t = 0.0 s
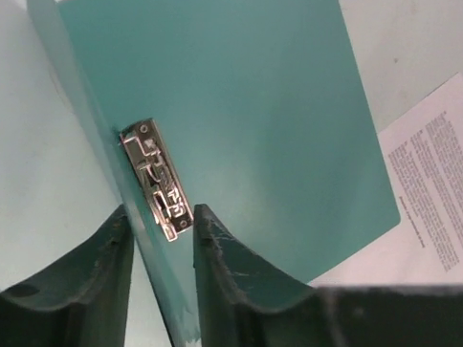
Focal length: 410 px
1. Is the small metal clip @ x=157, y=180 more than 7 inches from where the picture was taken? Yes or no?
Yes.
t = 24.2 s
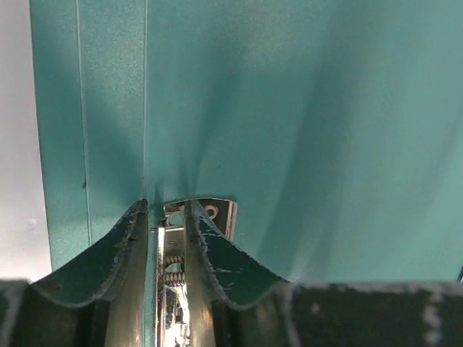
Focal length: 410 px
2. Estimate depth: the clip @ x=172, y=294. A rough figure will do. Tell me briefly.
6 inches, roughly.
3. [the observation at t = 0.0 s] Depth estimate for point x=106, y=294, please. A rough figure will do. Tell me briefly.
About 3 inches from the camera.
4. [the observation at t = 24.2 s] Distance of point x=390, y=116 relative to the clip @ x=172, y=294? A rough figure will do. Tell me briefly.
Somewhere around 5 inches.
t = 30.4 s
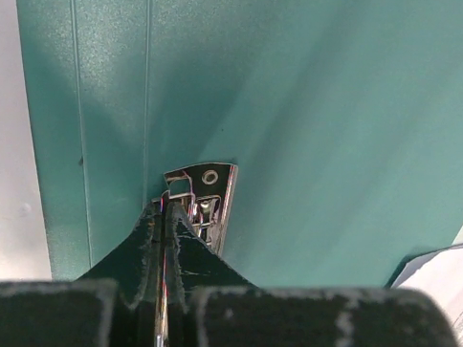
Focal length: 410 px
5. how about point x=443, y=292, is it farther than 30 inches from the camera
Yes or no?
No.
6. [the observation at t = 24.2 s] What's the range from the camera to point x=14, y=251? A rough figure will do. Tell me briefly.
It's about 5 inches away.
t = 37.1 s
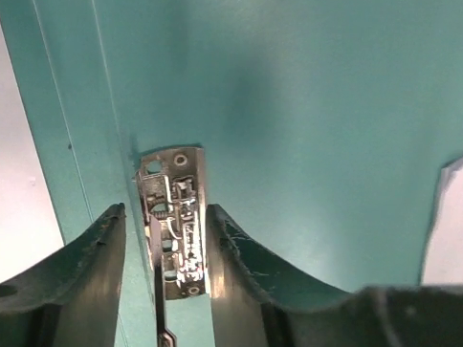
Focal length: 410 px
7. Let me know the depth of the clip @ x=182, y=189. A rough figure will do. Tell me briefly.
Its depth is about 8 inches.
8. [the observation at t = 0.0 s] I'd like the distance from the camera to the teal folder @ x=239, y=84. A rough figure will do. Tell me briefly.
Depth: 14 inches.
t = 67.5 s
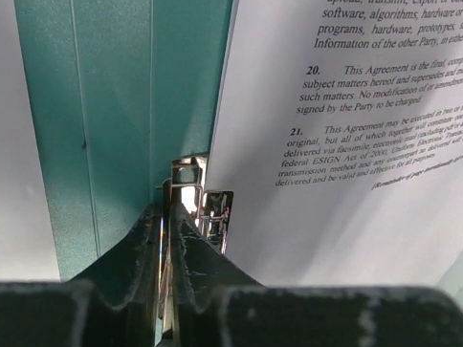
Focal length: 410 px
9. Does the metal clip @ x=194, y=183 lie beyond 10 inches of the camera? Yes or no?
No.
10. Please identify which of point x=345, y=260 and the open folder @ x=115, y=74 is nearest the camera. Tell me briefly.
The open folder @ x=115, y=74, it seems.
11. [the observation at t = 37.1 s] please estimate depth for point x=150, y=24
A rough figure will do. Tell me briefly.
Point x=150, y=24 sits about 6 inches away.
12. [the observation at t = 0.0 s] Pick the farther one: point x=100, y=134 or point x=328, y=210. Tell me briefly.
It's point x=328, y=210.
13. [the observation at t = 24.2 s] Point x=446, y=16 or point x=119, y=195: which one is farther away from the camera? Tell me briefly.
Point x=446, y=16, it's more distant.
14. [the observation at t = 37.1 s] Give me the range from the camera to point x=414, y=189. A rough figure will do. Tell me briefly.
11 inches, roughly.
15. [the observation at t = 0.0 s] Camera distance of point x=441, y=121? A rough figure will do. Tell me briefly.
Looks like 18 inches.
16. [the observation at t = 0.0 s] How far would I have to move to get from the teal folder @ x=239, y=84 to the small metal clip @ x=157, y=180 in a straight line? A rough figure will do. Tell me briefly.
Somewhere around 4 inches.
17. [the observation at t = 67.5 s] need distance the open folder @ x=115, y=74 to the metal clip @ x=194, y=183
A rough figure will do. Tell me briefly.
Best guess: 2 inches.
